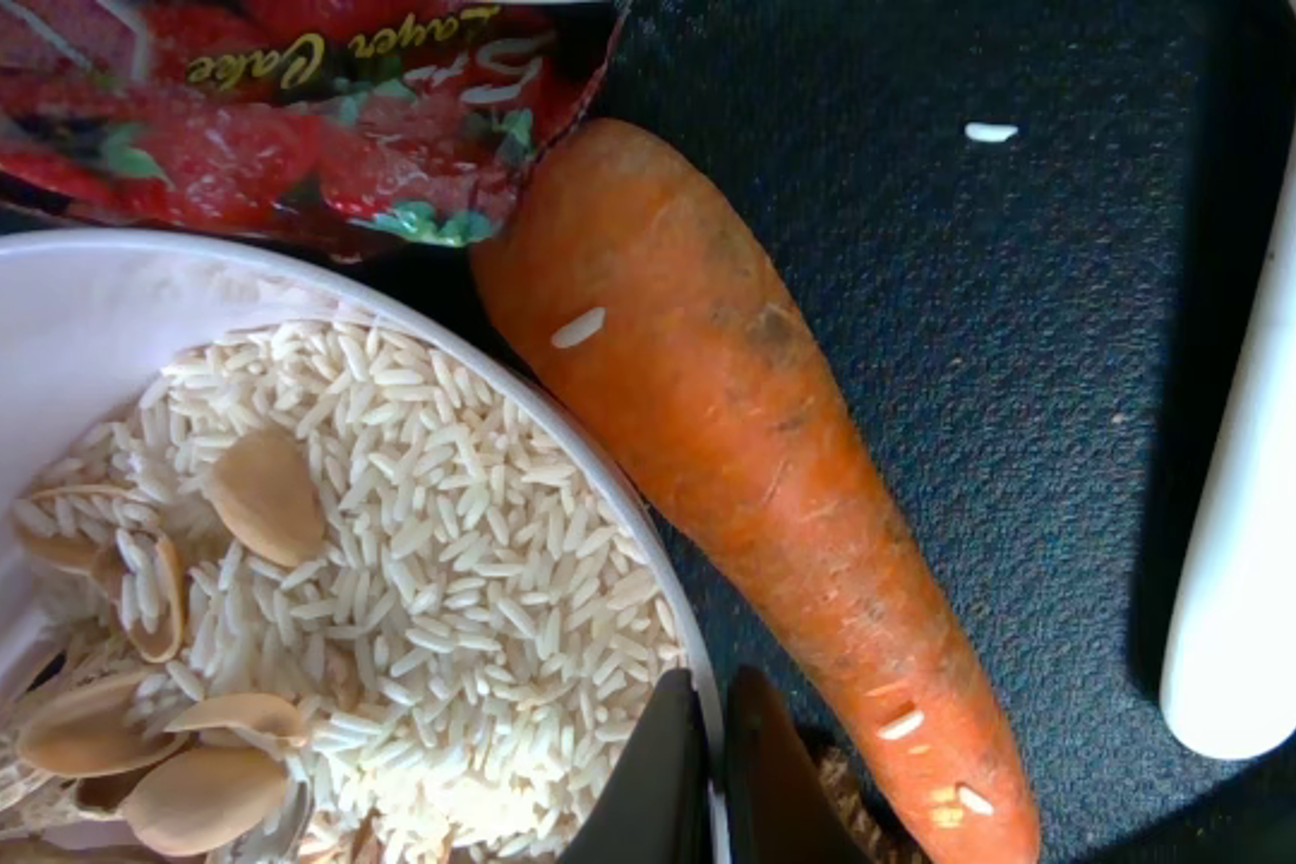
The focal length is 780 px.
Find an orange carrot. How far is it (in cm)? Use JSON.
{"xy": [692, 380], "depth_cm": 9.1}
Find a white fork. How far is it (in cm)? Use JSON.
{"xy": [1246, 620], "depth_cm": 11.7}
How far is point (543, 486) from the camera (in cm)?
10.7
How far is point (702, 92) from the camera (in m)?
0.110
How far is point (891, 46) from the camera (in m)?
0.108
